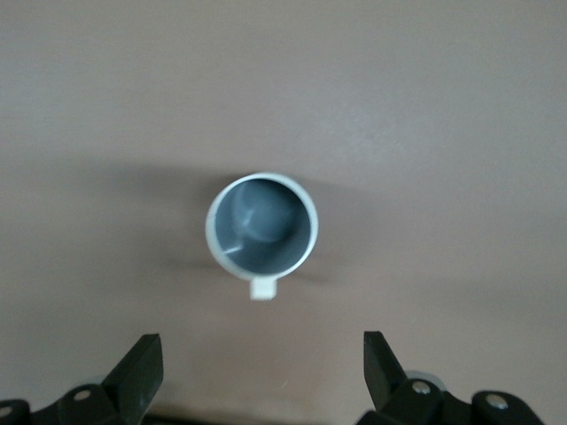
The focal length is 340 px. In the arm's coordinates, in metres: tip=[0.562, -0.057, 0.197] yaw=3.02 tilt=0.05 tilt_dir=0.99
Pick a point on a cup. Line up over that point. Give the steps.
Cup: at (262, 221)
Going straight down, the gripper lands at: (276, 244)
Error right in the image ≈ -0.015 m
Error up in the image ≈ 0.021 m
Image right, in the arm's axes = (cos(yaw), sin(yaw)) = (cos(3.02), sin(3.02)) = (-0.993, 0.121)
Image up, in the arm's axes = (-sin(yaw), cos(yaw)) = (-0.121, -0.993)
Move = error right * image right + error up * image up = -0.015 * (-0.993, 0.121) + 0.021 * (-0.121, -0.993) = (0.012, -0.023) m
Target = tip + move = (0.562, -0.057) + (0.012, -0.023) = (0.574, -0.080) m
Length of the move = sqrt(0.012^2 + (-0.023)^2) = 0.026 m
Lined up to begin with (within 0.02 m)? 0.026 >= 0.02, so no
